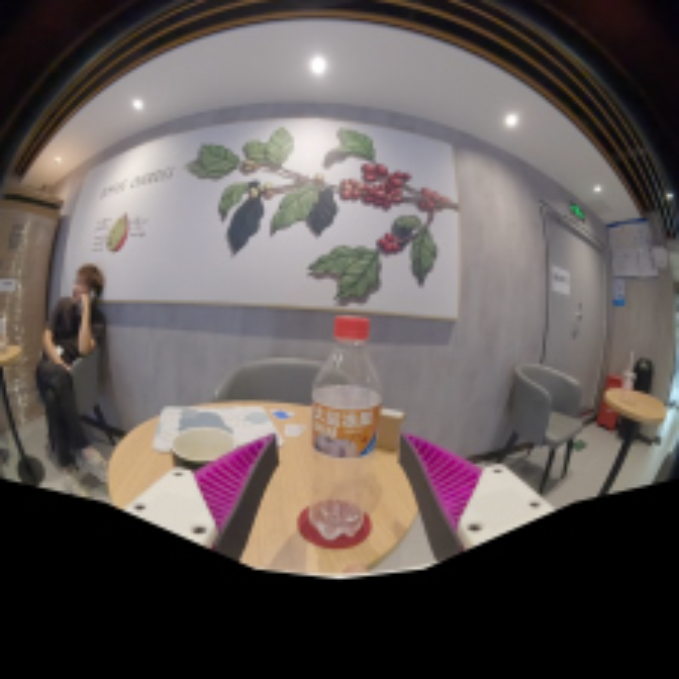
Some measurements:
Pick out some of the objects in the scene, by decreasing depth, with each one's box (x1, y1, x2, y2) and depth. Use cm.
- gray chair: [212, 358, 321, 406], 127.0 cm
- gray chair: [497, 364, 582, 494], 108.4 cm
- white paper sheet: [155, 406, 285, 452], 54.1 cm
- small wooden block: [376, 409, 406, 452], 46.0 cm
- red round coaster: [297, 506, 373, 549], 26.2 cm
- beige bowl: [173, 427, 233, 470], 24.9 cm
- round wooden table: [109, 403, 418, 573], 22.4 cm
- clear plastic bottle: [309, 315, 382, 540], 19.3 cm

